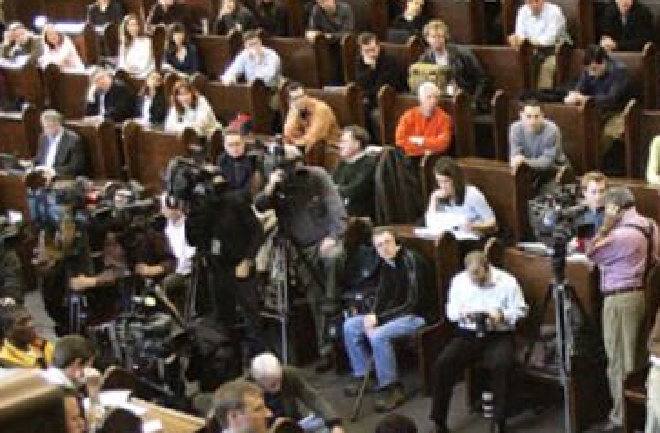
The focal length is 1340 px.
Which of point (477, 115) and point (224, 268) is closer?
point (224, 268)

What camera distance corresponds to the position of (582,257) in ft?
21.1

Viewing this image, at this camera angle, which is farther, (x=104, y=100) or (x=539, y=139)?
(x=104, y=100)

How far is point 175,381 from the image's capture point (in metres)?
6.54

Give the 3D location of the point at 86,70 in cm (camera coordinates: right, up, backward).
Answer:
(-197, 119, -1126)

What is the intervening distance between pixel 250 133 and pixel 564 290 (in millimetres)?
3483

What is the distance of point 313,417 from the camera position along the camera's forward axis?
5940 millimetres

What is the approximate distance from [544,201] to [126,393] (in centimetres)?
244

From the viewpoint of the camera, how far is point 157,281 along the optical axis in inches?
306

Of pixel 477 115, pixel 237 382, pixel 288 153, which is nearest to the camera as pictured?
pixel 237 382

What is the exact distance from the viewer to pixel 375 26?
10.5m

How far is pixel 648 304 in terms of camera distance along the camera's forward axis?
6094mm

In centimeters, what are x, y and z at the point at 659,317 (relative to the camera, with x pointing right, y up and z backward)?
(148, -45, -592)

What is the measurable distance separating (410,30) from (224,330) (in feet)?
12.7

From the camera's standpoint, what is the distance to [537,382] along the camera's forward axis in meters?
6.67

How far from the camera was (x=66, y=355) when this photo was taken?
5366mm

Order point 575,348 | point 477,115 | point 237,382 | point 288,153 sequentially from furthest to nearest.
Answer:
point 477,115, point 288,153, point 575,348, point 237,382

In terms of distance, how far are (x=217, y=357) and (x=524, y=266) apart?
1609 mm

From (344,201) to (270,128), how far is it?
5.92ft

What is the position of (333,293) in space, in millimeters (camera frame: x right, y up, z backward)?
(21, -419, -7307)

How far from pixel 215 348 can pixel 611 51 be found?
3386 millimetres

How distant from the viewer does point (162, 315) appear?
672 centimetres

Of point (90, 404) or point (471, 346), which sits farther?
point (471, 346)
